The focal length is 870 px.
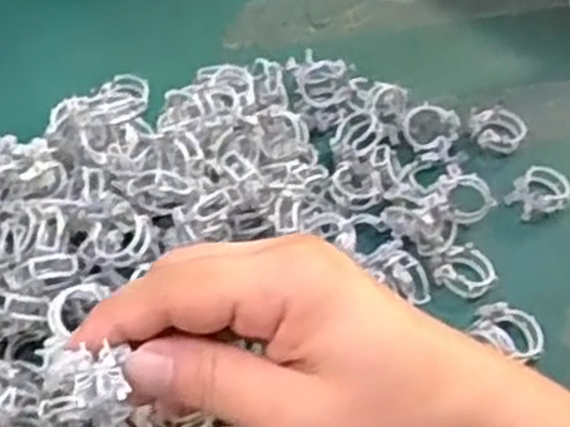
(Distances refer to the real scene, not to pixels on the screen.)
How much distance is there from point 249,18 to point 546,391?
1.060 ft

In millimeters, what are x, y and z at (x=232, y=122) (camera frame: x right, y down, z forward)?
(-25, -43, 407)

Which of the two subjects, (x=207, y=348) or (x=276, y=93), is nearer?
(x=207, y=348)

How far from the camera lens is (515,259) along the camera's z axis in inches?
17.35

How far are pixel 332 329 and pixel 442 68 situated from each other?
0.32 m

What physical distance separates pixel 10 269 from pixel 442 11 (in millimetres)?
318

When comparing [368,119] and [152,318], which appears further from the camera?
[368,119]

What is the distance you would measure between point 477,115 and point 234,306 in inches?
10.70

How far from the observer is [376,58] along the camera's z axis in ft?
1.72

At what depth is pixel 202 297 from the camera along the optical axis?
24.9 cm

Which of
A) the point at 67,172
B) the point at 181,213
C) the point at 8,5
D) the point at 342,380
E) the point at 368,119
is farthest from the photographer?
the point at 8,5

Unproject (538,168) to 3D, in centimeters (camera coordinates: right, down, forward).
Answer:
(13.3, -2.4, 46.2)

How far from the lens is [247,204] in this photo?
0.39 meters

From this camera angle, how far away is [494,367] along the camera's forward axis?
268 mm

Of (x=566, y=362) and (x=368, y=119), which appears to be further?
(x=368, y=119)

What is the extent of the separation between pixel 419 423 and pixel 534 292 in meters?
0.20

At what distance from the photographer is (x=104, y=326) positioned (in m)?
0.25

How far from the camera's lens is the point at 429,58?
528 mm

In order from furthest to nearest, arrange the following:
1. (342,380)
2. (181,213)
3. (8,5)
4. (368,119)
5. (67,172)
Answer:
(8,5) → (368,119) → (67,172) → (181,213) → (342,380)

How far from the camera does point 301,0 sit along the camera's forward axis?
0.54 meters

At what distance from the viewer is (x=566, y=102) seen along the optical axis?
0.51 meters

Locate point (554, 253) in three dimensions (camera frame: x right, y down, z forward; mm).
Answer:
(133, 20, 439)

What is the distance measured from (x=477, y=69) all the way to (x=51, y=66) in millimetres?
262
